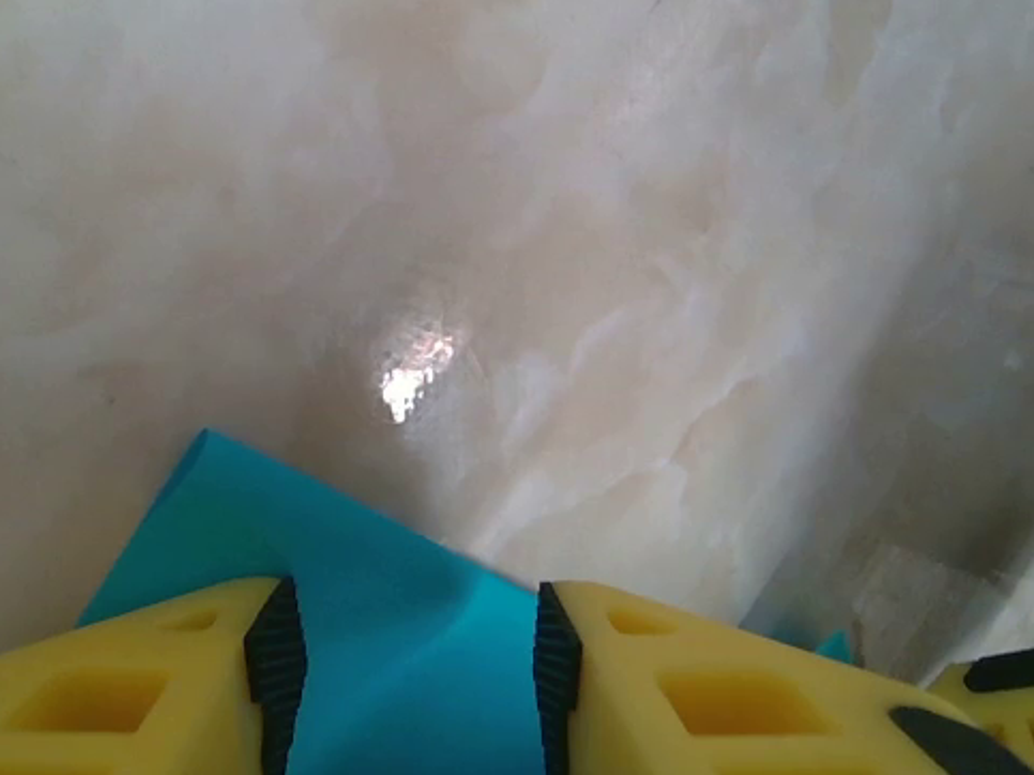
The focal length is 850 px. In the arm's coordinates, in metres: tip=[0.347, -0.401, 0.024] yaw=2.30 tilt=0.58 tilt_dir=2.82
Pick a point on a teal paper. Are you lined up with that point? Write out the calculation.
Teal paper: at (418, 722)
Where the gripper would land: (391, 596)
Error right in the picture ~ 0.004 m
Error up in the picture ~ -0.018 m
Picture right, in the arm's axes = (cos(yaw), sin(yaw)) = (cos(2.30), sin(2.30)) = (-0.666, 0.746)
Picture up, in the arm's axes = (-sin(yaw), cos(yaw)) = (-0.746, -0.666)
Move = error right * picture right + error up * picture up = 0.004 * (-0.666, 0.746) + (-0.018) * (-0.746, -0.666) = (0.011, 0.015) m
Goal = tip + move = (0.347, -0.401) + (0.011, 0.015) = (0.358, -0.386) m
Distance to move = sqrt(0.011**2 + 0.015**2) = 0.019 m
Lined up (within 0.02 m)? 0.019 < 0.02, so yes
